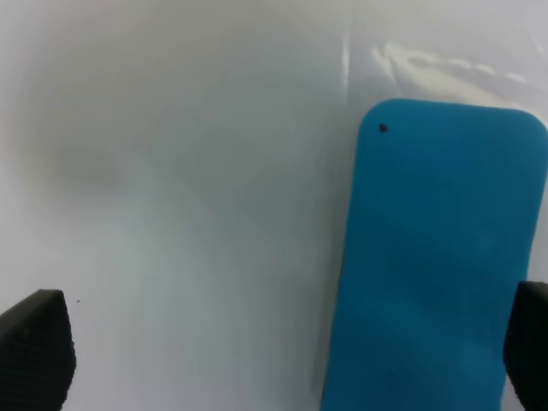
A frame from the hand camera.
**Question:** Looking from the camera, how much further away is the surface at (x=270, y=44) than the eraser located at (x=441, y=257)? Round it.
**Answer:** Around 2 centimetres deeper.

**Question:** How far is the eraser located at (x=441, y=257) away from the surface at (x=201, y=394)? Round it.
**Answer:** It comes to 9 centimetres.

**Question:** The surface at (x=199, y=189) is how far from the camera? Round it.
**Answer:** The surface at (x=199, y=189) sits about 17 centimetres away.

